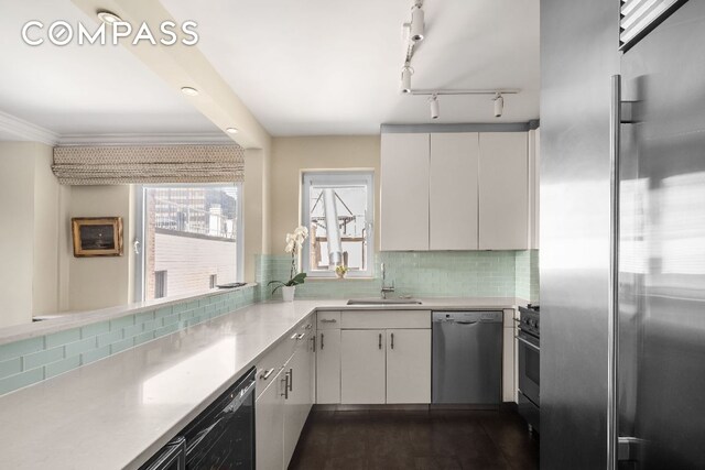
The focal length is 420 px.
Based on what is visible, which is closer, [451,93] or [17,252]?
[451,93]

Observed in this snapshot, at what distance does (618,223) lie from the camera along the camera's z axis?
0.80 metres

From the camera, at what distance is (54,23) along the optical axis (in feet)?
7.34

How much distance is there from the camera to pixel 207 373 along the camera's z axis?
1479 mm

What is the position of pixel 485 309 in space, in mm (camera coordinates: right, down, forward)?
(1121, 633, 3529)

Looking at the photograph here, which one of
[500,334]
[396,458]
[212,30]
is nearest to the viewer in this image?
[212,30]

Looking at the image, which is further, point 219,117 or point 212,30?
point 219,117

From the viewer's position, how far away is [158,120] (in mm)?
3764

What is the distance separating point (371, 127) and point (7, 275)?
3636 millimetres

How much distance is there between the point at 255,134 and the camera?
3514 millimetres

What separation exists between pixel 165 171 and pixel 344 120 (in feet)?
5.98

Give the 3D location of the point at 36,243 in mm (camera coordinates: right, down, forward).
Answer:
(-2932, 82, 3881)

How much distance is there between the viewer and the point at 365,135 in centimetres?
415

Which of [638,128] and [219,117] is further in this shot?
[219,117]

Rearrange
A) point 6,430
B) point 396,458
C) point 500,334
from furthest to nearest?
point 500,334 > point 396,458 > point 6,430

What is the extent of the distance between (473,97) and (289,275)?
7.55 ft

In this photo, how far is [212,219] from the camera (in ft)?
13.9

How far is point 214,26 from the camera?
2158 mm

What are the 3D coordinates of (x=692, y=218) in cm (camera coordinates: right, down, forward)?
(52, -3, 65)

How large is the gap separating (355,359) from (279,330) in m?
1.37

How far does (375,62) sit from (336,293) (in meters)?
2.28

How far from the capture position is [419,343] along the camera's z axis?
353 cm

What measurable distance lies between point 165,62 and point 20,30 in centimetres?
91
